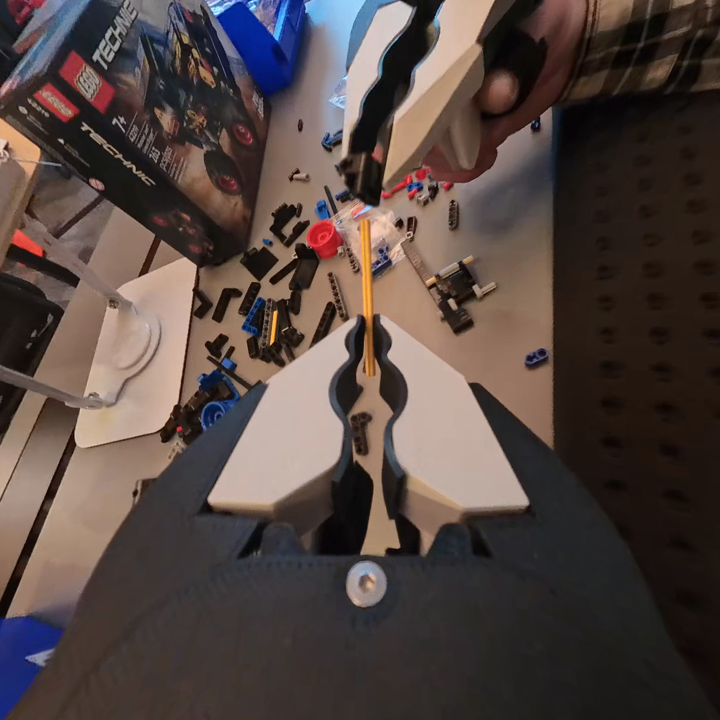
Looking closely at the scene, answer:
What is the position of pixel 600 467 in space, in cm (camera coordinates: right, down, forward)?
(12.9, 5.7, 17.4)

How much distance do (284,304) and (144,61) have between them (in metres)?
0.243

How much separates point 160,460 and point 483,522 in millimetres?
363

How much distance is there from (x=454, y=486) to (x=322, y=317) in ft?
0.823

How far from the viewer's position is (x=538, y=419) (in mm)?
209

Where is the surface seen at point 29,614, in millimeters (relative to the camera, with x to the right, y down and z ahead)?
(-328, 253, 344)

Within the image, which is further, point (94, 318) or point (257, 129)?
point (94, 318)

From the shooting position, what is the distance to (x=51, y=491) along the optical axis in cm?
40.3

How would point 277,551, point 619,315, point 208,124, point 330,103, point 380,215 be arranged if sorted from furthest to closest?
1. point 330,103
2. point 208,124
3. point 380,215
4. point 619,315
5. point 277,551

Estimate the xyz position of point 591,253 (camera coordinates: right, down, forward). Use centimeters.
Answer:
(15.2, -7.0, 20.9)

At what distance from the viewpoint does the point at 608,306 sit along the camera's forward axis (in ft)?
0.641

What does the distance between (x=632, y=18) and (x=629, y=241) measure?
0.410 feet

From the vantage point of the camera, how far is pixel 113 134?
10.47 inches

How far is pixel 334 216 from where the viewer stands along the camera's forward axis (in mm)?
348

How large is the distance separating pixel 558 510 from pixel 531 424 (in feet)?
0.544

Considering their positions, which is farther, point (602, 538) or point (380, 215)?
point (380, 215)

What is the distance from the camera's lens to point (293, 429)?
0.081 m

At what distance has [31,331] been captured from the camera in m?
1.133

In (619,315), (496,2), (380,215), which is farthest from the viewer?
(380,215)

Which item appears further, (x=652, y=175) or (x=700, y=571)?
(x=652, y=175)

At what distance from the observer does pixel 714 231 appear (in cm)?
18.4

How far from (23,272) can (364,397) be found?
3.428 m

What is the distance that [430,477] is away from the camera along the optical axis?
0.069 metres
